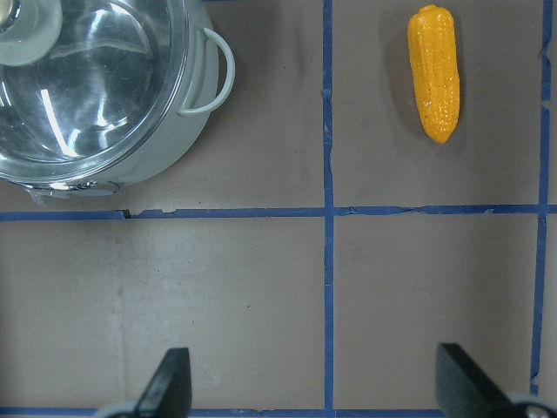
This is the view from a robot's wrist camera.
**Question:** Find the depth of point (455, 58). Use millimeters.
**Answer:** About 408 millimeters

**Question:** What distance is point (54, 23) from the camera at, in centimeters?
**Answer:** About 29.0 centimeters

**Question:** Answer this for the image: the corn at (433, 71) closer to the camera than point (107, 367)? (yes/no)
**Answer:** Yes

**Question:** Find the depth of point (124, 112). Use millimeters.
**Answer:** About 402 millimeters

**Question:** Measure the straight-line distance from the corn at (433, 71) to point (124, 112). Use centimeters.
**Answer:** About 31.4 centimeters

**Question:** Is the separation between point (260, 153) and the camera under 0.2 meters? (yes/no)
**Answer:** No

